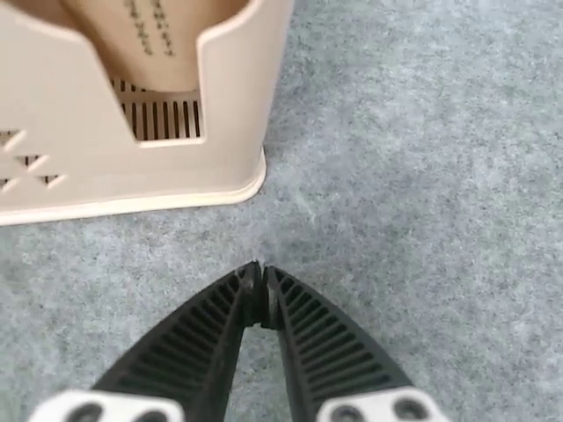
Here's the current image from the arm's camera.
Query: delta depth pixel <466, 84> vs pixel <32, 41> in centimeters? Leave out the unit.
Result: 13.5
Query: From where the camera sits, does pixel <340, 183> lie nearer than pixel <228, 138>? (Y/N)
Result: N.
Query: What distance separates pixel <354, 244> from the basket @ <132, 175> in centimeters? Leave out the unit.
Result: 9.9
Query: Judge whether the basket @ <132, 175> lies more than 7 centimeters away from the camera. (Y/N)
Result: Y.
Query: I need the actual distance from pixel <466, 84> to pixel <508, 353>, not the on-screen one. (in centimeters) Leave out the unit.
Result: 13.8
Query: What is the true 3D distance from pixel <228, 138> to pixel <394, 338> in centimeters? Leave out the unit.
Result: 10.8
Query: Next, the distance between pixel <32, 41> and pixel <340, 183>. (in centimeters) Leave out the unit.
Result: 13.7
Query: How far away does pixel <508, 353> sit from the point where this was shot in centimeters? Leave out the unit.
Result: 17.1
